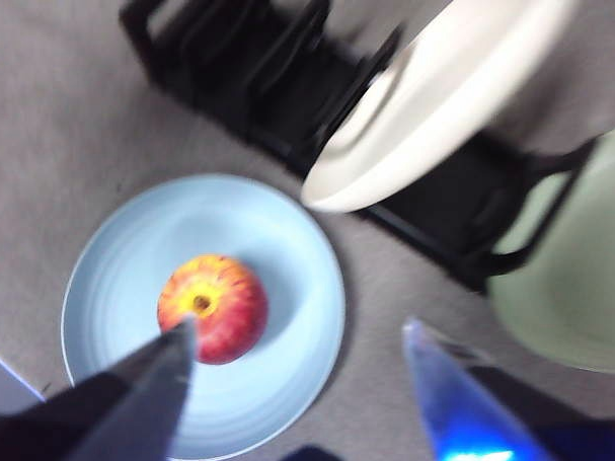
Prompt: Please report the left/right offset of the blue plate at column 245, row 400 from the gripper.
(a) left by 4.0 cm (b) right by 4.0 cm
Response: (a)

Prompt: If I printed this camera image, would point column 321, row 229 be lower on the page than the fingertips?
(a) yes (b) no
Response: (b)

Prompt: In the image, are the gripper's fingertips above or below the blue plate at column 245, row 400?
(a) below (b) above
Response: (b)

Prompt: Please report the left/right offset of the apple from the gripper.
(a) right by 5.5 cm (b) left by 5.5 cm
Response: (b)

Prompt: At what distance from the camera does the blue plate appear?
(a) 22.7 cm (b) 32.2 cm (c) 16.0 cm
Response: (b)

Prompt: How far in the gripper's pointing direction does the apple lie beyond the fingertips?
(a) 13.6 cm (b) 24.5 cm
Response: (a)

